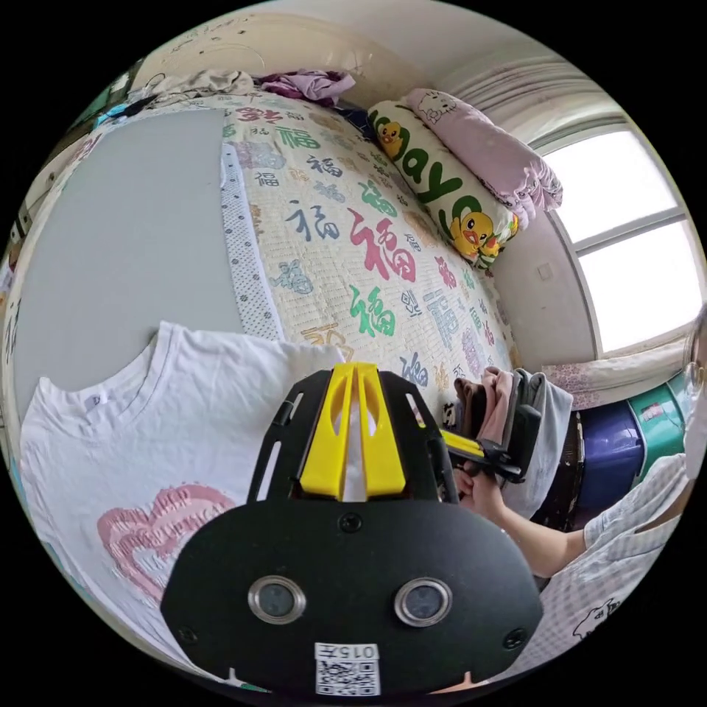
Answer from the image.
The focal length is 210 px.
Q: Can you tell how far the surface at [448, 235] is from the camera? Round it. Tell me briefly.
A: 32 inches.
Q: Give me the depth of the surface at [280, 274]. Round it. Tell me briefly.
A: I'd say 13 inches.
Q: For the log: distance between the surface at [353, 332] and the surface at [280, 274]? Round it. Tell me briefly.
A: It comes to 7 inches.
